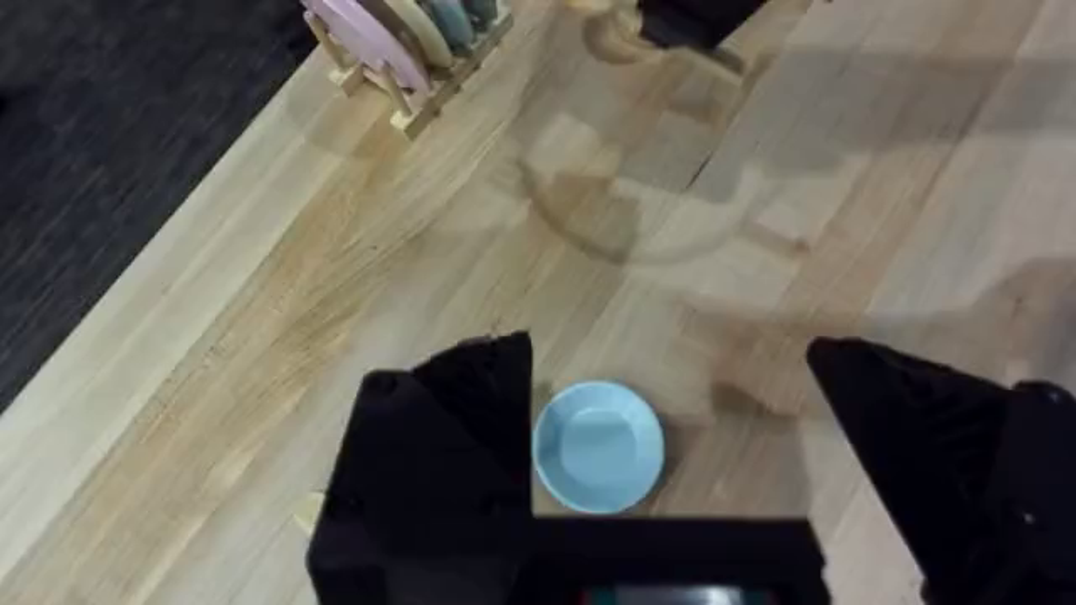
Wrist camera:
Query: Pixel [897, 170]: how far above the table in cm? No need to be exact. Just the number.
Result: 0
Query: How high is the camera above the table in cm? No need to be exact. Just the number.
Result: 39
